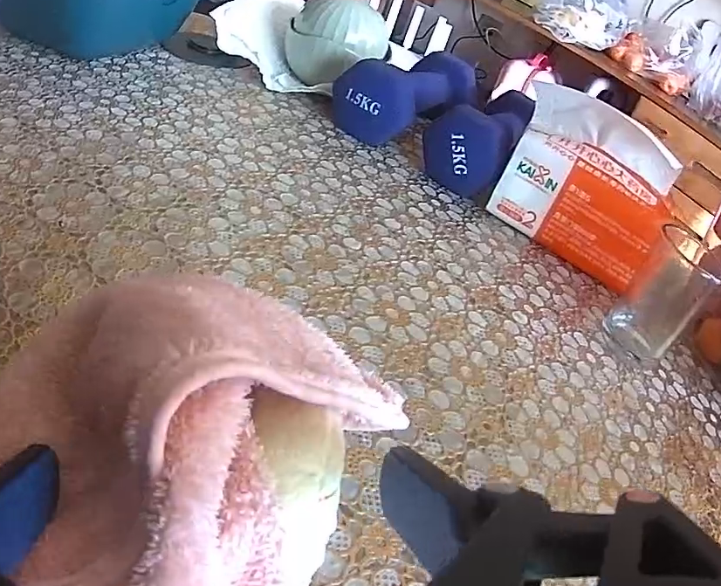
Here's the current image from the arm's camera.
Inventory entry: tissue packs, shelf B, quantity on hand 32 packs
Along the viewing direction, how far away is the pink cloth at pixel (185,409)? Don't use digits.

four inches

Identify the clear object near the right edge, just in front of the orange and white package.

a drinking glass

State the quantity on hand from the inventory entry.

32 packs

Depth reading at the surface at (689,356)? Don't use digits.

seventeen inches

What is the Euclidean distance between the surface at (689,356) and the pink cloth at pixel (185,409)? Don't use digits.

seventeen inches

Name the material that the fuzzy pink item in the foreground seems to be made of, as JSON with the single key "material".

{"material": "fabric"}

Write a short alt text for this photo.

Pink cloth and dumbbells on patterned tabletop

